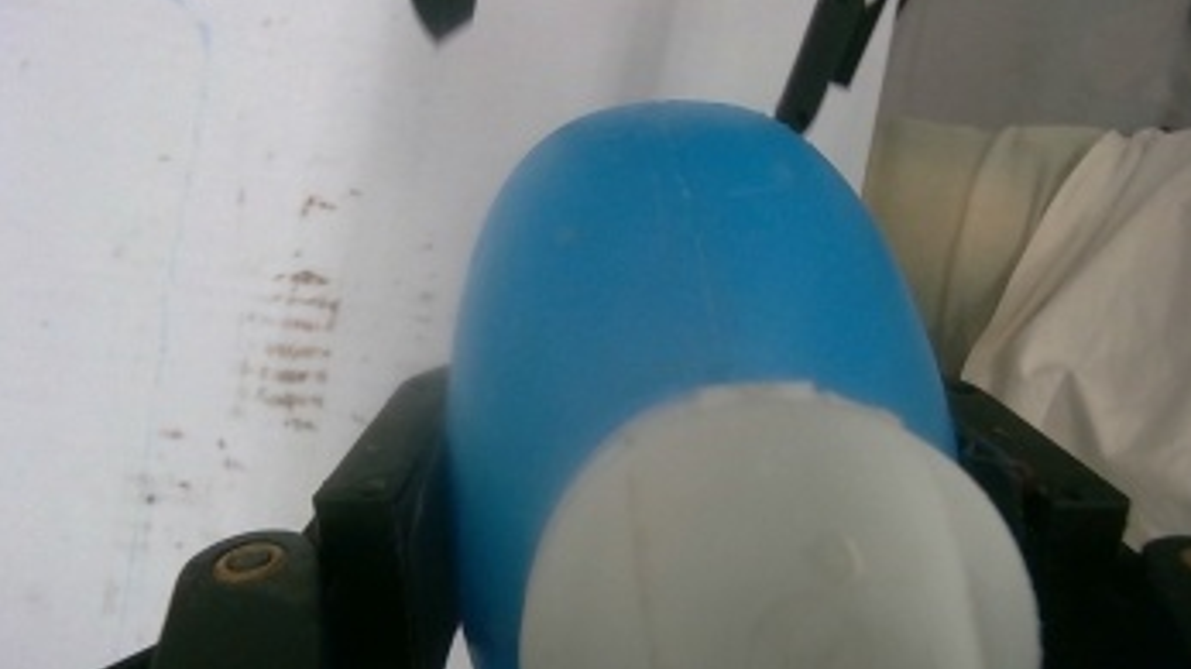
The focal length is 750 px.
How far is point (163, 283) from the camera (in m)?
0.338
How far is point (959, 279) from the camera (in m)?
0.467
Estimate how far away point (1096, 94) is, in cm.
101.1
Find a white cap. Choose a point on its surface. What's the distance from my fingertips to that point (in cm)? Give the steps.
Where the fingertips would meet: pixel (675, 417), depth ≈ 11.4 cm
White cap: pixel (780, 626), depth ≈ 5.2 cm
Forward = object depth - fingertip depth = 5.2 - 11.4 = -6.2 cm
Right of the fingertips ≈ 0.2 cm
Down from the fingertips ≈ 1.1 cm
Distance = √(forward² + right² + down²) = √((-6.2)² + 0.2² + 1.1²) = 6.3 cm
